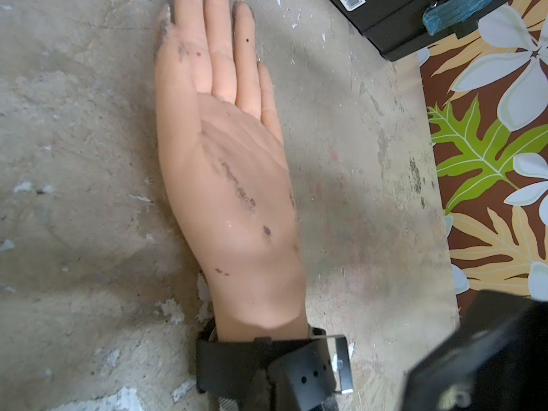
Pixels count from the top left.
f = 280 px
> In this wrist-cam shot, is the watch at column 222, row 364 right of the fingers?
A. Yes
B. No
B.
